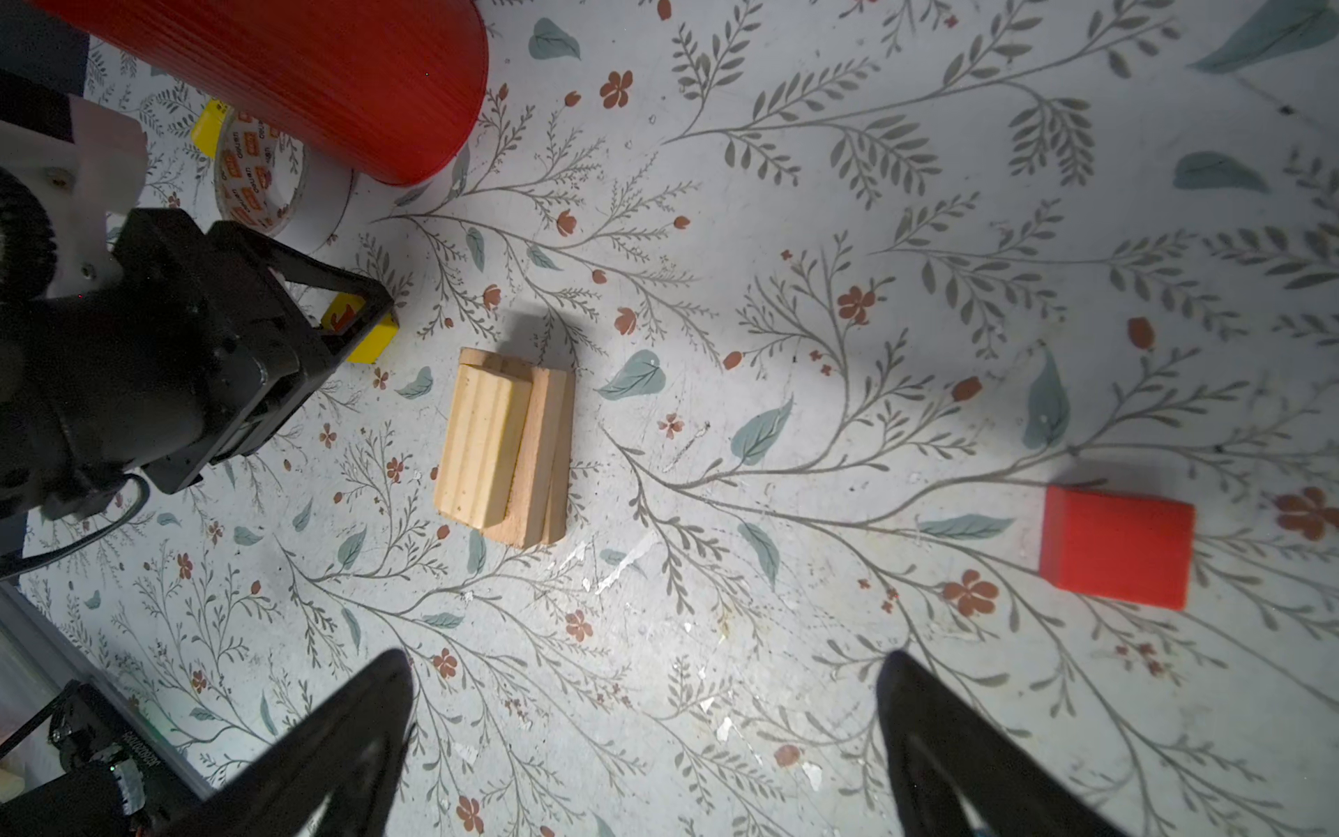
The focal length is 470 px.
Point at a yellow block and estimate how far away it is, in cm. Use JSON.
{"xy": [490, 402], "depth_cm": 19.2}
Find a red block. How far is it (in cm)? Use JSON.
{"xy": [1113, 538], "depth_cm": 14.2}
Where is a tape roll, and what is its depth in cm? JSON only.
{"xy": [258, 176], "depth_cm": 30.7}
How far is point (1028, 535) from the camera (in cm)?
16.2
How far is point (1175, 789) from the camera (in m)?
0.149
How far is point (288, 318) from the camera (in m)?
0.183
